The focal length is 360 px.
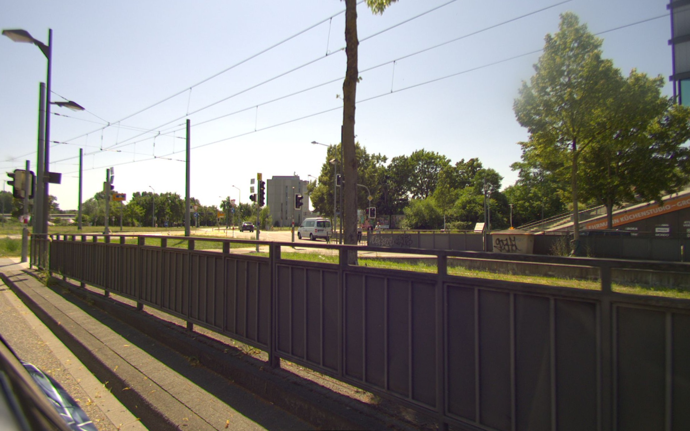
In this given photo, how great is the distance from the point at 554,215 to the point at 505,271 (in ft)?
180

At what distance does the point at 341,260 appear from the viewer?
562 inches

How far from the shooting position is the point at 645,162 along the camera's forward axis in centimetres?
1910

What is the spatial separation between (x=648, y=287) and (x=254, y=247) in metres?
17.7

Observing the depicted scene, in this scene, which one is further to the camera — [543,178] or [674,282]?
[543,178]

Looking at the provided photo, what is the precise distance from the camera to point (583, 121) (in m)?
11.2

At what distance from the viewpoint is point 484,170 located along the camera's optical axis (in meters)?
75.6

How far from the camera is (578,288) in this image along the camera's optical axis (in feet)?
25.7

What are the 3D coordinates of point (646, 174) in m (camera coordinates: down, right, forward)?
(-2.13, 16.76, 19.60)

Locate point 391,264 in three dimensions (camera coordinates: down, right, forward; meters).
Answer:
(1.74, 1.86, 12.81)

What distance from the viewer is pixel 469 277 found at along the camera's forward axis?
949cm

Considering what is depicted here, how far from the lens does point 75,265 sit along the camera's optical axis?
6.90 m

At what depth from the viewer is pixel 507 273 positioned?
34.3ft

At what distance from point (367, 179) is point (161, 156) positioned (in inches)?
918

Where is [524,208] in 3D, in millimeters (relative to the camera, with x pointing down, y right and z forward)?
(-1089, 35618, 69268)

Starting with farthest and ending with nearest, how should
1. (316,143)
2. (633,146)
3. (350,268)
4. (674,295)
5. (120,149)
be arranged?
(316,143), (120,149), (633,146), (350,268), (674,295)

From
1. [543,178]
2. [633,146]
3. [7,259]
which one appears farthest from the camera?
[543,178]

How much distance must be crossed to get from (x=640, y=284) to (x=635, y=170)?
15.2 metres

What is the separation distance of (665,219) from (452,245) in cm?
2582

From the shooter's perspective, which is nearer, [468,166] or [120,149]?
[120,149]

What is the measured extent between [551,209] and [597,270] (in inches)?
2139

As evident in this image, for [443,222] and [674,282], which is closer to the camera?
[674,282]

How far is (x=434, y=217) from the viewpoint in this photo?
63.1m
